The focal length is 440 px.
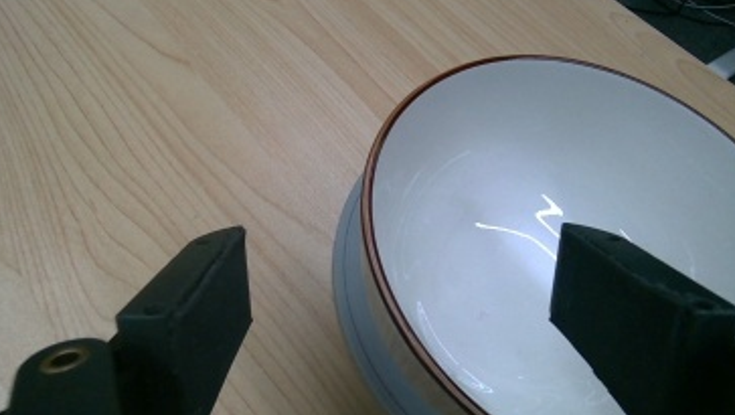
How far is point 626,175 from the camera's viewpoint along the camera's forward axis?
146 millimetres

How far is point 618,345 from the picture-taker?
7.7cm

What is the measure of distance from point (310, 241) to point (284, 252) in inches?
0.43

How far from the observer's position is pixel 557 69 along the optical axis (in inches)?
5.46

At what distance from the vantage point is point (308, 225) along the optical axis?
175 millimetres

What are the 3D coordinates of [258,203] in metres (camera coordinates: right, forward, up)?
(-0.044, 0.177, 0.002)

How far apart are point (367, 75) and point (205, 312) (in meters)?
0.172

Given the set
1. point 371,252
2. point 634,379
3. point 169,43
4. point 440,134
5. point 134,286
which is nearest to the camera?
point 634,379

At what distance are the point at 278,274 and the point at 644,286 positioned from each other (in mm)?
122

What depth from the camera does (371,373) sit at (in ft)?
0.482

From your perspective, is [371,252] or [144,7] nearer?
[371,252]

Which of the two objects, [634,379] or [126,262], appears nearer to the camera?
[634,379]

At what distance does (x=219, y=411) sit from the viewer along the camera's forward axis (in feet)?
0.451

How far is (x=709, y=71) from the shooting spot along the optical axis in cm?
26.1

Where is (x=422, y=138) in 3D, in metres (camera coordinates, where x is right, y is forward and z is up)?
(0.016, 0.127, 0.020)

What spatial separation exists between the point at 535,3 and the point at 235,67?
185 millimetres

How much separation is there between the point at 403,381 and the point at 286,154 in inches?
4.10

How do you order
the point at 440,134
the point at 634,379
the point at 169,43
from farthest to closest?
1. the point at 169,43
2. the point at 440,134
3. the point at 634,379

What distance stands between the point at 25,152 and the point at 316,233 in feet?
0.399

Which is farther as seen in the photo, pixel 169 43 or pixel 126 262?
pixel 169 43

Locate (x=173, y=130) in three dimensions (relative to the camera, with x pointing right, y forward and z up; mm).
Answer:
(-84, 189, 33)

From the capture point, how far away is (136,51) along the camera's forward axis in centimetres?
20.9

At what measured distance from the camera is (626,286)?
7.5cm
